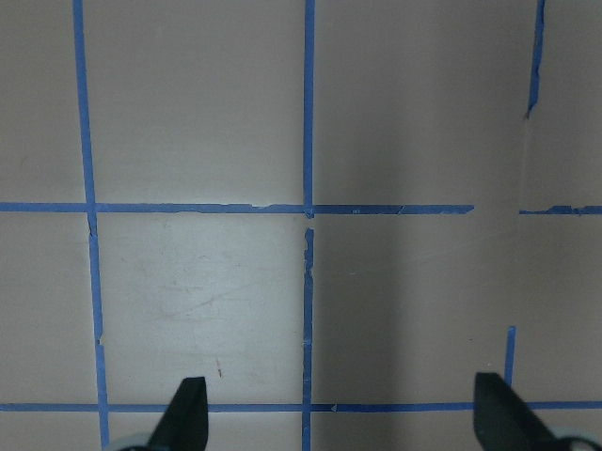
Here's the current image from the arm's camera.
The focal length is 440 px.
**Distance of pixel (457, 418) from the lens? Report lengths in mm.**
531 mm

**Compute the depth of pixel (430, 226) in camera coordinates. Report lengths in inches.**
19.4 in

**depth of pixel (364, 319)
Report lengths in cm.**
50.8 cm

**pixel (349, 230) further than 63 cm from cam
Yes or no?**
No

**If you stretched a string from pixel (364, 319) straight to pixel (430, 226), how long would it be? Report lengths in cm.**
13.2 cm

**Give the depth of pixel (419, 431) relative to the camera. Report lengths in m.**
0.532 m

